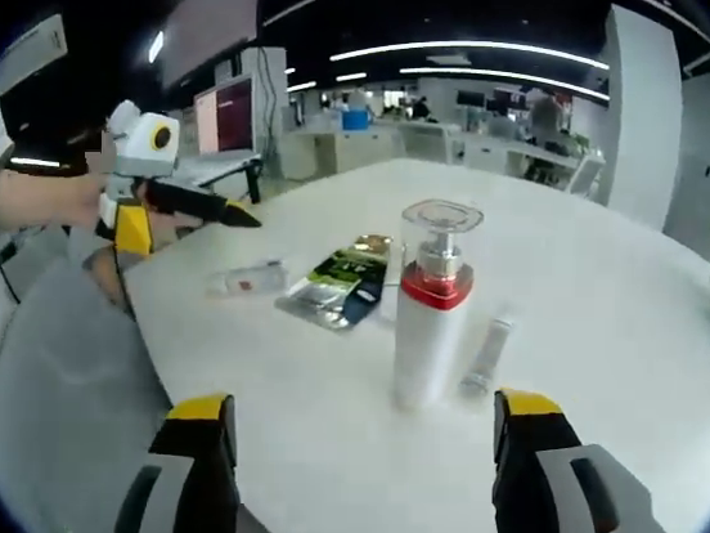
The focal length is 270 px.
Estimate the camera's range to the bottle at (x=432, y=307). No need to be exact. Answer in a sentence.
It's about 144 mm away.
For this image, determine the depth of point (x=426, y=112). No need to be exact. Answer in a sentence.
It's roughly 4918 mm from the lens.
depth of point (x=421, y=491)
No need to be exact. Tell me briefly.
Around 144 mm.
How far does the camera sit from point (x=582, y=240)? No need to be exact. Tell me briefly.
Estimated at 455 mm.
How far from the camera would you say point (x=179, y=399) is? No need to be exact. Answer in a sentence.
Point (x=179, y=399) sits about 216 mm away.
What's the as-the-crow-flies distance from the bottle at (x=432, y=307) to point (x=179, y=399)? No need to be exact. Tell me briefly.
About 264 mm.
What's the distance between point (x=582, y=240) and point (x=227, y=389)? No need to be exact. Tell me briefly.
Roughly 702 mm in a straight line.
